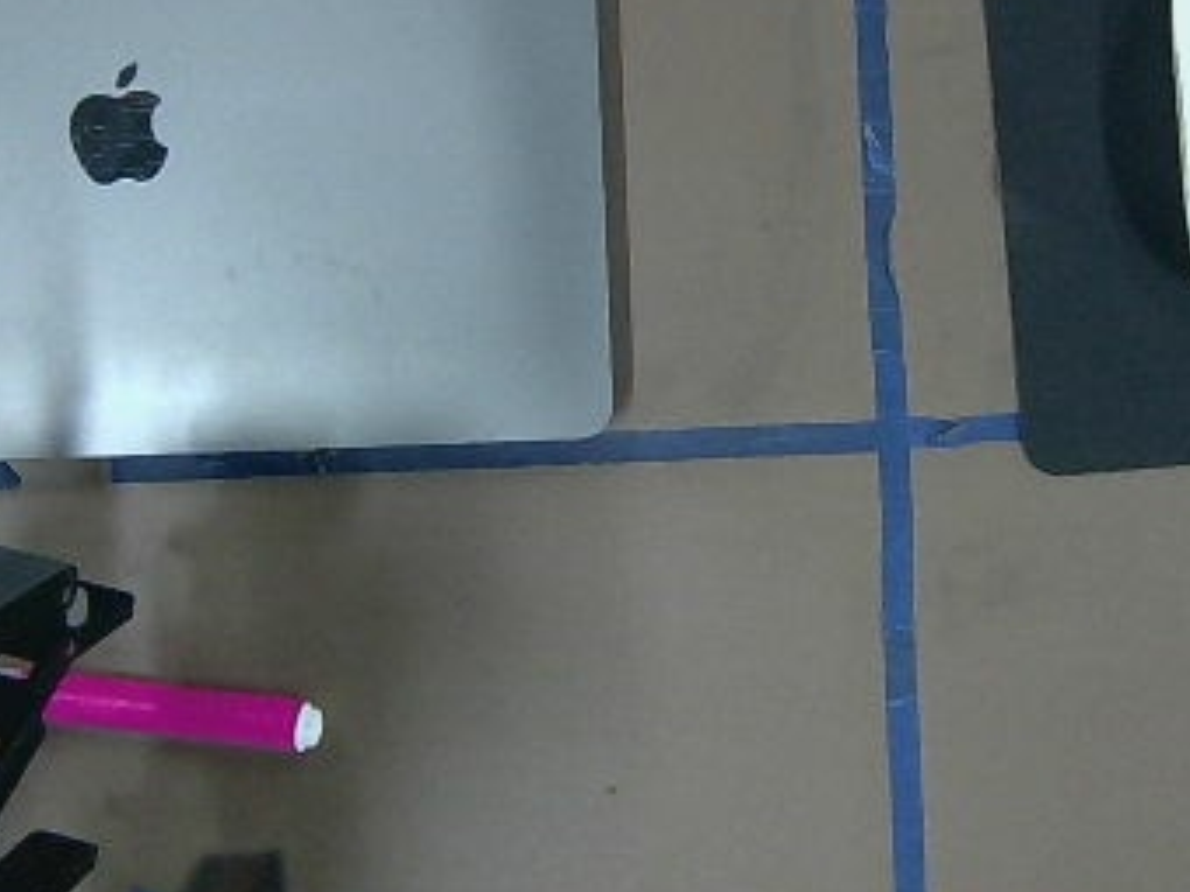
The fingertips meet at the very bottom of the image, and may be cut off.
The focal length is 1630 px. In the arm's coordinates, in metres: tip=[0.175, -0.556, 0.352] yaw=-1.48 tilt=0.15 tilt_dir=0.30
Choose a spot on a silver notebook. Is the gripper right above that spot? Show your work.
Silver notebook: at (103, 117)
Spot straight below the gripper: (738, 532)
Gap right in the picture ≈ -0.194 m
Gap up in the picture ≈ 0.133 m
Picture right, in the arm's axes = (cos(yaw), sin(yaw)) = (cos(-1.48), sin(-1.48)) = (0.091, -0.996)
Picture up, in the arm's axes = (-sin(yaw), cos(yaw)) = (0.996, 0.091)
Move = gap right × picture right + gap up × picture up = -0.194 × (0.091, -0.996) + 0.133 × (0.996, 0.091) = (0.115, 0.205) m
Goal = tip + move = (0.175, -0.556) + (0.115, 0.205) = (0.290, -0.351) m
Distance to move = √(0.115² + 0.205²) = 0.235 m
Lined up (within 0.02 m)? 0.235 ≥ 0.02, so no
